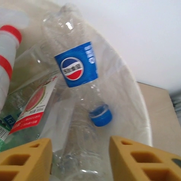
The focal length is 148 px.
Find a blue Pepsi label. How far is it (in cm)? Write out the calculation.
Pixel: (75, 67)
Endpoints: (72, 48), (86, 83)
Apparent size = √((86 − 72)² + (83 − 48)²) = 38 px
Physical size ≈ 4.1 cm
Distance = focal length × physical size ÷ apparent size = 148 × 4.1 ÷ 38 = 16.0 cm
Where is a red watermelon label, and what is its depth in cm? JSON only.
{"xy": [32, 109], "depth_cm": 16.9}
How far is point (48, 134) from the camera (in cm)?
15.4
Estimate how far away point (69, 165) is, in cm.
14.6
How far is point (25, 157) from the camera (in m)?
0.069
